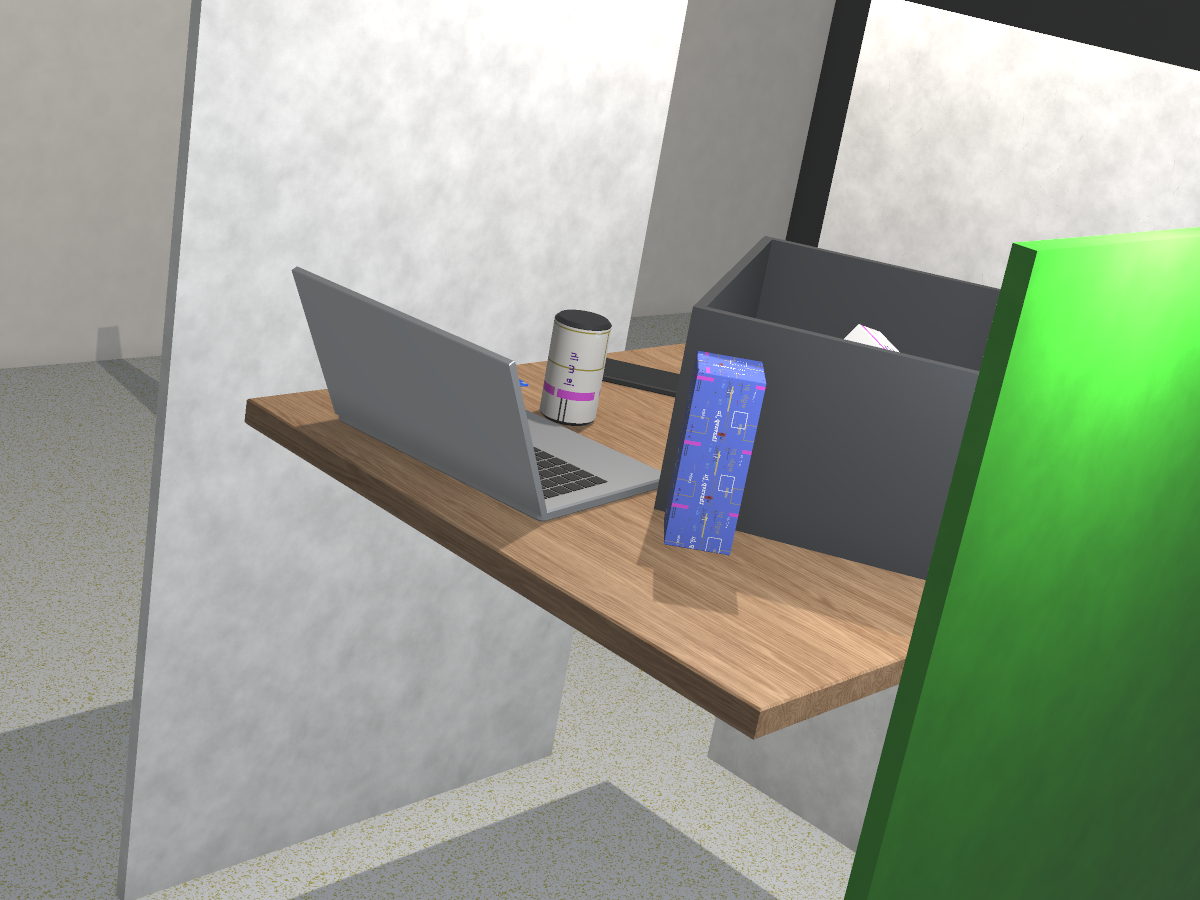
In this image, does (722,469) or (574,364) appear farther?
(574,364)

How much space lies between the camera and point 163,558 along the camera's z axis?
81.22 inches

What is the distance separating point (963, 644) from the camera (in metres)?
1.296

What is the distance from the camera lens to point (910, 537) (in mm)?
1715

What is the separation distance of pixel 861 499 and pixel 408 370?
46.9cm

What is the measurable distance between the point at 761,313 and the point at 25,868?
1.201 metres

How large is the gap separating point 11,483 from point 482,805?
1343 millimetres

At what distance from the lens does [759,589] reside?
5.358 ft

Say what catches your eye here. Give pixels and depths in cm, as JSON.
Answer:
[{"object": "laptop", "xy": [456, 407], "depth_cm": 167.9}]

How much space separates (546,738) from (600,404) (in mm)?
837

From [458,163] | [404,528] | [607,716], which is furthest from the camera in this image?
[607,716]

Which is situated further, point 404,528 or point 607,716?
point 607,716

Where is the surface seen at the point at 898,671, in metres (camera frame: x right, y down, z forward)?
(0.269, 0.200, 1.548)

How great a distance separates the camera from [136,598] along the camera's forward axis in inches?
118.52

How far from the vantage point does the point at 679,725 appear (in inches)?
114.64

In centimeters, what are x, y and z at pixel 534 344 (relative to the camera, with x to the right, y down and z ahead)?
(-9.1, -14.6, 237.8)

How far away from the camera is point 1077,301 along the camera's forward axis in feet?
4.021

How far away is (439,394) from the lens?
66.42 inches
